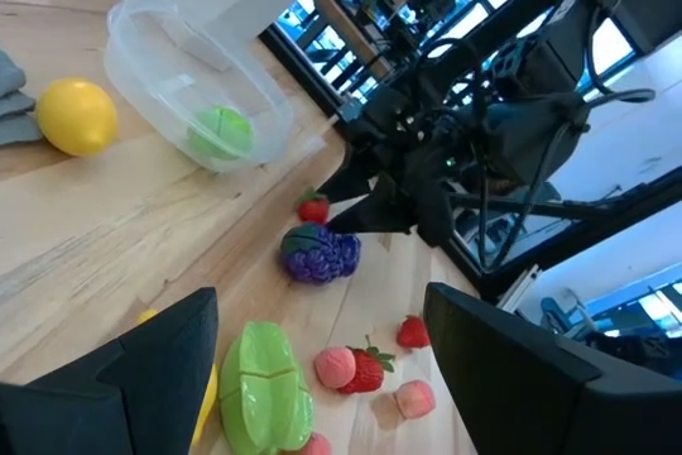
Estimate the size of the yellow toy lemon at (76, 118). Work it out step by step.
Actual span ≈ 4.3 cm
Edges: (52, 143), (103, 91)
Span in pixels = sqrt((103 - 52)^2 + (143 - 91)^2) = 73 px
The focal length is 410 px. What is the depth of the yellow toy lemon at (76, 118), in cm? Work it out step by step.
Distance = focal length * actual span / span in pixels = 410 * 4.3 / 73 = 24.2 cm
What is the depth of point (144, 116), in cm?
32.6
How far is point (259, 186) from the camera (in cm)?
39.5
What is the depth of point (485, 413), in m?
0.079
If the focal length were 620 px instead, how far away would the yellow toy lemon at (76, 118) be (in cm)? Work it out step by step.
Distance = focal length * actual span / span in pixels = 620 * 4.3 / 73 = 36.5 cm
